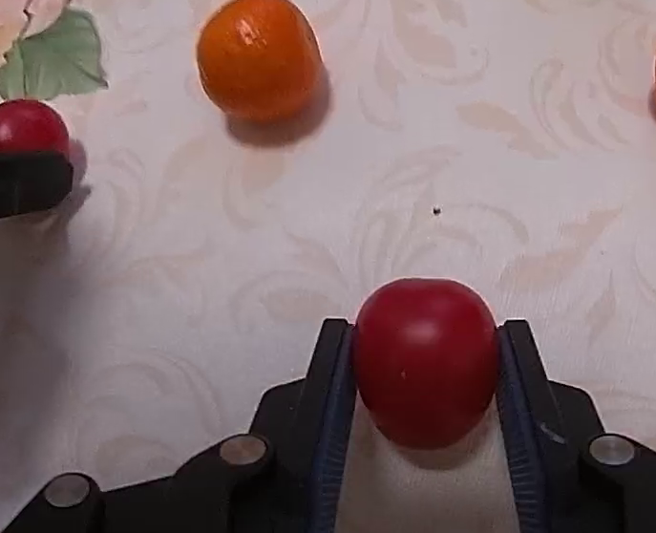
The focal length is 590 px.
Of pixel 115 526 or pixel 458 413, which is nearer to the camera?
pixel 115 526

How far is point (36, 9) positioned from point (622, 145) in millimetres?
247

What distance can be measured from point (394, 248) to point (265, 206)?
0.128 ft

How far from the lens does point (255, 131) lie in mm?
174

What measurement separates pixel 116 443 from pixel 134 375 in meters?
0.020

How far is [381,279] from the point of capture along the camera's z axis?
14.9cm

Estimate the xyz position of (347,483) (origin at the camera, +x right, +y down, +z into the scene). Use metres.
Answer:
(0.003, 0.052, 0.133)

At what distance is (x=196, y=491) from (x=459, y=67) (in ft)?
0.466

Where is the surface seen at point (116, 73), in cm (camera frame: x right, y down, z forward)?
(-8.0, -6.8, 19.7)

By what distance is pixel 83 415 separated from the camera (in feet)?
0.504

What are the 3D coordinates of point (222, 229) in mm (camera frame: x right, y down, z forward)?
(-30, -10, 164)

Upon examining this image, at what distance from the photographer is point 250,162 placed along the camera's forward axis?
6.70 inches

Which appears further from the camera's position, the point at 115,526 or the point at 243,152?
the point at 243,152

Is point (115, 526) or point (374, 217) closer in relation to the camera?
point (115, 526)

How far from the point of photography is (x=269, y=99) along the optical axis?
15.6 centimetres

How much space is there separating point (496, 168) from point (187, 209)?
0.089 metres

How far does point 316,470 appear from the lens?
7.9 centimetres

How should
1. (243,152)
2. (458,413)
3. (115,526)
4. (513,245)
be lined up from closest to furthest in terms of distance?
(115,526) < (458,413) < (513,245) < (243,152)

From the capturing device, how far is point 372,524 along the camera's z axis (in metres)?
0.128

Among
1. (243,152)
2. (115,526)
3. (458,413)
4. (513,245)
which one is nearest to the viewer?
(115,526)

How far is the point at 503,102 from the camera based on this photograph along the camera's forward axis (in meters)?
0.159

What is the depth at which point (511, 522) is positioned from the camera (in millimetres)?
121

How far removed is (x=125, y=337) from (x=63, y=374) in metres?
0.025
